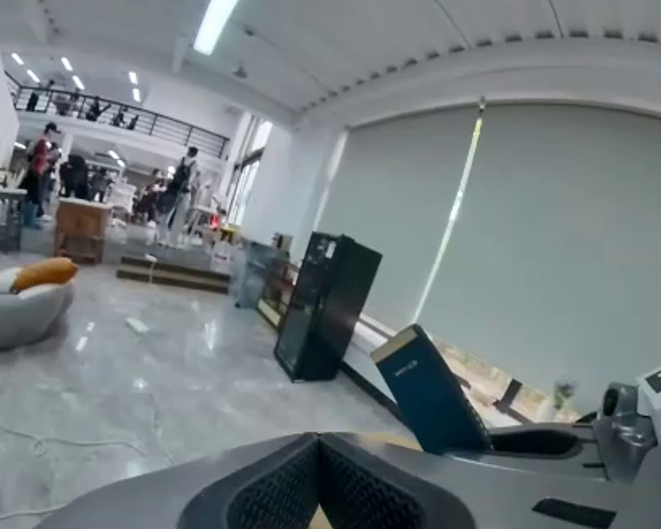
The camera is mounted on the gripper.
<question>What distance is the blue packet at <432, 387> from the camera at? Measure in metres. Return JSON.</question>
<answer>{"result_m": 0.154}</answer>
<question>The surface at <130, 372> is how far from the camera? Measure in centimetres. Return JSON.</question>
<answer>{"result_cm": 101.4}</answer>
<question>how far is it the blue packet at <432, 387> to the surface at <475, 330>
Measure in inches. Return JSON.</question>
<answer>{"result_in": 63.9}</answer>
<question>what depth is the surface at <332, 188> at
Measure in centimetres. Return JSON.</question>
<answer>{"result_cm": 312.0}</answer>
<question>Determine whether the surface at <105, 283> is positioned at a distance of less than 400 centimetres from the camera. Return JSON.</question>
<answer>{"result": true}</answer>
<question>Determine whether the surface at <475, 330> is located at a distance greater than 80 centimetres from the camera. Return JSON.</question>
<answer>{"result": true}</answer>
